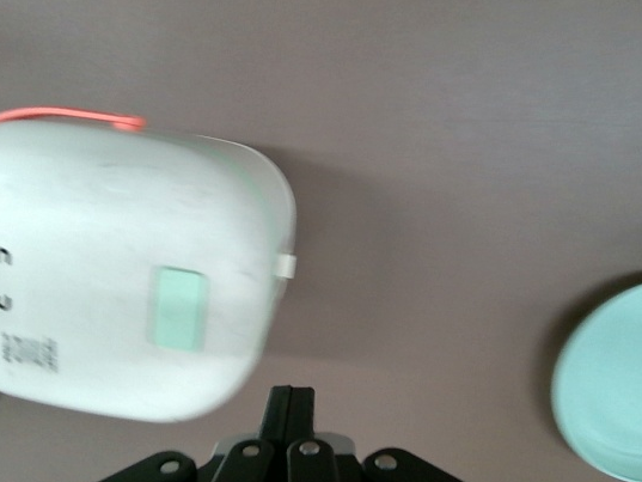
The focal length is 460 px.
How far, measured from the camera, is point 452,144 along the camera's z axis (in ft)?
1.26

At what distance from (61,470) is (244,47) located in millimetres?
475

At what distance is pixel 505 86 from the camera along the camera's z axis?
371mm

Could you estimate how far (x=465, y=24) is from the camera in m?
0.36

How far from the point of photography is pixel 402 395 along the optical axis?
17.28 inches

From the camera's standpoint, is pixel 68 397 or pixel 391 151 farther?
pixel 391 151

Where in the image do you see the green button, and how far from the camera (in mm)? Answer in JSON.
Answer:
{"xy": [179, 309], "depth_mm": 245}

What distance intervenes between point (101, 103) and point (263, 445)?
378 millimetres

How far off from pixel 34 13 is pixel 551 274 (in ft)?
1.64

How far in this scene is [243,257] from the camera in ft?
0.80

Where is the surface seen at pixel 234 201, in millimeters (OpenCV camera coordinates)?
(-45, -20, 240)

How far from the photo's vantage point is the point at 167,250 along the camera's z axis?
0.24 metres

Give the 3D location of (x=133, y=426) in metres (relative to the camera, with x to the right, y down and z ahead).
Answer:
(-0.193, 0.191, 0.472)

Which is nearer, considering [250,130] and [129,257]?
[129,257]

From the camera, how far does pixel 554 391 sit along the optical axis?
15.80 inches

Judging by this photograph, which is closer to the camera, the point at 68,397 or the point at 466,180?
the point at 68,397

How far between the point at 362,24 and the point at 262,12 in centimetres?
8.2

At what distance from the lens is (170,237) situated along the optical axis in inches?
9.26
